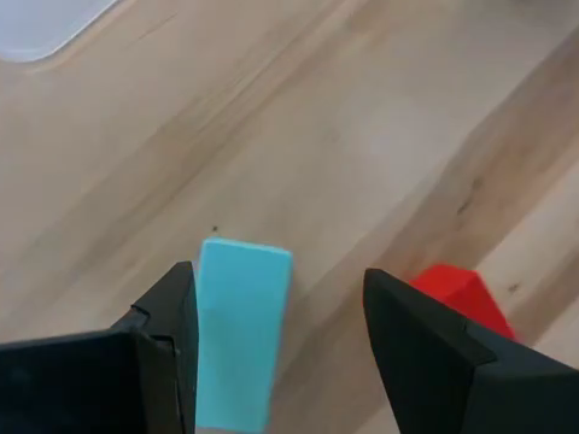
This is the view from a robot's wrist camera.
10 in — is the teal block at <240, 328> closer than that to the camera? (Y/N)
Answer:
Y
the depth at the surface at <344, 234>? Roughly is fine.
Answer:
6 in
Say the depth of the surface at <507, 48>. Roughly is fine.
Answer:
7 in
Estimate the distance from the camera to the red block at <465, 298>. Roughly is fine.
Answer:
5 in
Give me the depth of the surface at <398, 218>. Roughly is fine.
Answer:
6 in
